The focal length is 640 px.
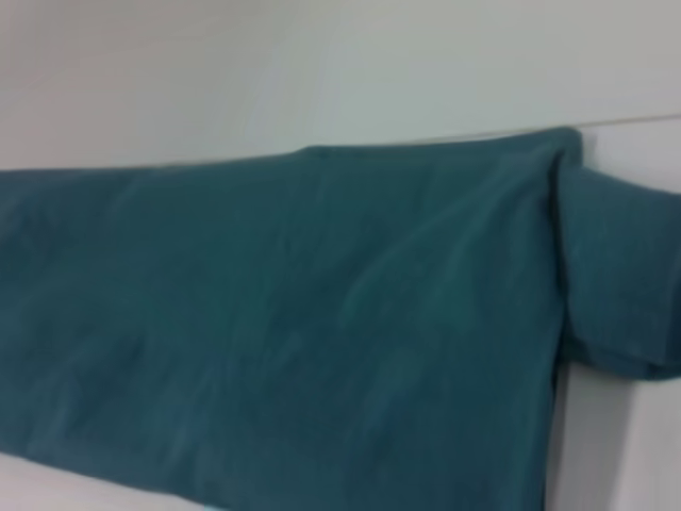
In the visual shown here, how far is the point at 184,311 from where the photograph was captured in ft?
1.27

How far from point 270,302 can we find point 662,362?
7.81 inches

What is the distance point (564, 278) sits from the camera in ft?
0.97

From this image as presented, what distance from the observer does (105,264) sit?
0.44 meters

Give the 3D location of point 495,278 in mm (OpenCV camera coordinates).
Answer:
(73, 10, 315)

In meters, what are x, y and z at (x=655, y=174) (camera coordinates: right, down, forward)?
(0.153, -0.042, 0.322)

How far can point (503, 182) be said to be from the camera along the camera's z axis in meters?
0.35

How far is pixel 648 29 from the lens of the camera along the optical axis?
1.242 feet

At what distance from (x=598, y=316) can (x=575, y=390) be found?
0.109ft

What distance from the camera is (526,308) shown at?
0.30 meters

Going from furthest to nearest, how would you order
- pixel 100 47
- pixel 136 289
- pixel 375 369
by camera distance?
pixel 100 47 > pixel 136 289 > pixel 375 369

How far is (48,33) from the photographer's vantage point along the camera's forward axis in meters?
0.70

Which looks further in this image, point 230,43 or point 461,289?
point 230,43

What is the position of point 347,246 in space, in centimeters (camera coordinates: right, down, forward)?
(0.1, -0.7, 36.5)

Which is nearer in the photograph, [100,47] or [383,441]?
[383,441]

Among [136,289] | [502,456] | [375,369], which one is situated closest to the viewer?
[502,456]

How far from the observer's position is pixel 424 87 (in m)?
0.42

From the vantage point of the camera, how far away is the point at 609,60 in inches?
14.80

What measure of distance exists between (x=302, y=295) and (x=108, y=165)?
0.789 ft

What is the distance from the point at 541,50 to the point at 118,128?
336 millimetres

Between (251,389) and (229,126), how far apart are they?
0.22 m

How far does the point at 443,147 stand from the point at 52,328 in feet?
0.90

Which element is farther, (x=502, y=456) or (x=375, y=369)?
(x=375, y=369)
